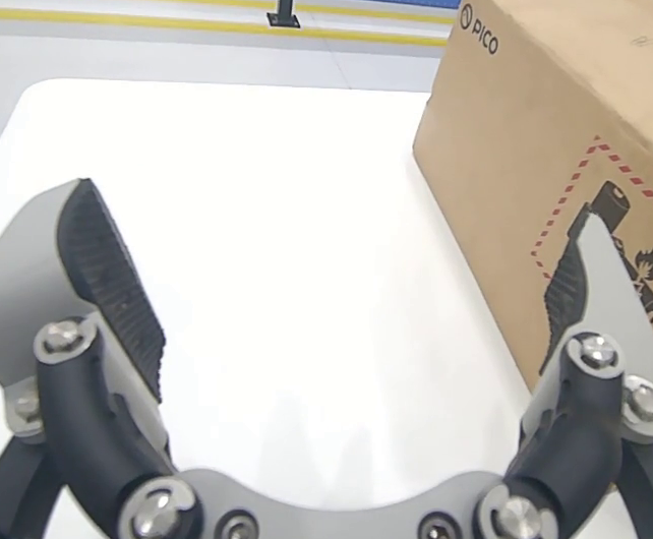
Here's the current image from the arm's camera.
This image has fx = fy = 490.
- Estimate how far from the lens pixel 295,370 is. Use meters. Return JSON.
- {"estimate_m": 0.29}
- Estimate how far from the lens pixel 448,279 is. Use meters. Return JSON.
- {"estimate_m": 0.35}
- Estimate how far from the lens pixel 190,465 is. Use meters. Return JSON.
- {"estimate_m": 0.25}
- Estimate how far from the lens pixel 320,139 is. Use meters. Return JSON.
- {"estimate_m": 0.44}
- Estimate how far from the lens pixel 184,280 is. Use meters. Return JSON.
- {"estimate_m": 0.32}
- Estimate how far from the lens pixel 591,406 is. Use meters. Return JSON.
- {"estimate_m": 0.08}
